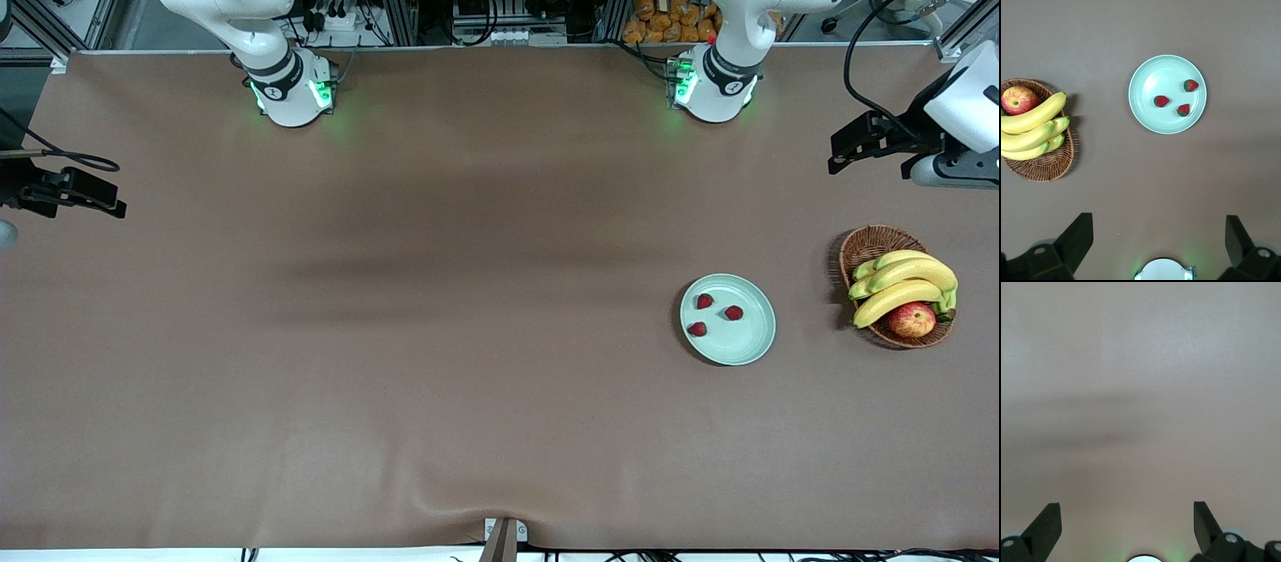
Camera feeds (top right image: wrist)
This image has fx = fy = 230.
Is the strawberries at pixel <1161, 101> within a radius of 60cm around the gripper fingertips? Yes or no?
Answer: Yes.
